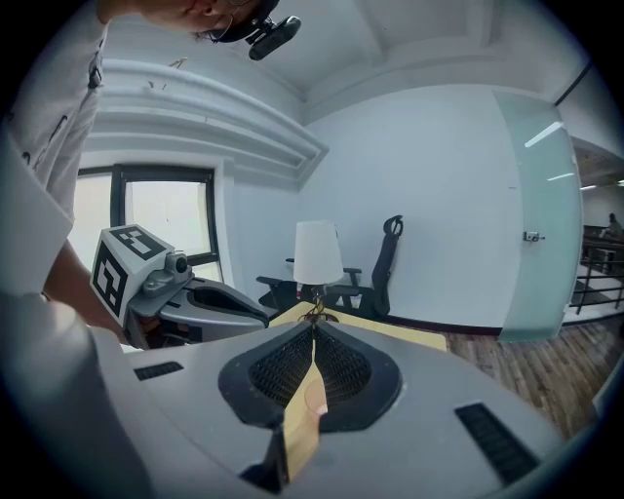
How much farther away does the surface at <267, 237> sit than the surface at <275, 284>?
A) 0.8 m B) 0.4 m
B
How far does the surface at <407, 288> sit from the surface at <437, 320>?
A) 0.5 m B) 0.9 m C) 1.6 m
A
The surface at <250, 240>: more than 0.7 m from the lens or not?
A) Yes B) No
A
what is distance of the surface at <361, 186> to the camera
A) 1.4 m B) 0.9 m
A
